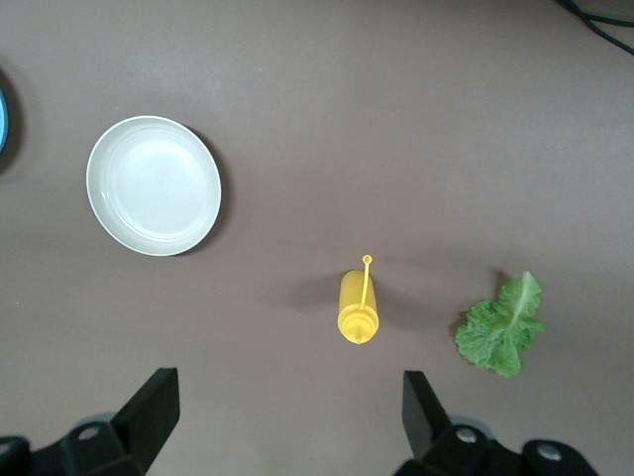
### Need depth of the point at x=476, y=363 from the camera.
Roughly 581 millimeters

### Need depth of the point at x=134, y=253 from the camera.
Roughly 597 millimeters

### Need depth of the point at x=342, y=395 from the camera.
Roughly 625 millimeters

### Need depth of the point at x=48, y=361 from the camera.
Roughly 651 millimeters

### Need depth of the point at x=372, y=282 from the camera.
Roughly 580 millimeters

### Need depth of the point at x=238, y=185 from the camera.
Roughly 562 millimeters

